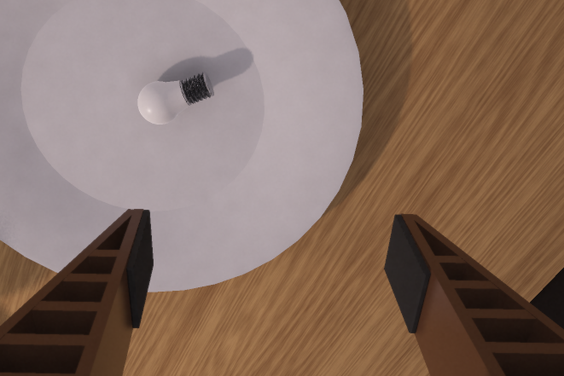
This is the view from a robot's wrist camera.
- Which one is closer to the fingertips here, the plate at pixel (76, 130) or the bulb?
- Looks like the bulb.
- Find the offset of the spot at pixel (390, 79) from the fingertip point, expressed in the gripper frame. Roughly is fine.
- About 6cm to the right, 0cm up and 12cm forward.
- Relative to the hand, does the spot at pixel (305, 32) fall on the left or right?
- Right for the spot at pixel (305, 32).
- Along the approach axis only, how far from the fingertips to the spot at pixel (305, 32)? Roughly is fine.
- 11cm more.
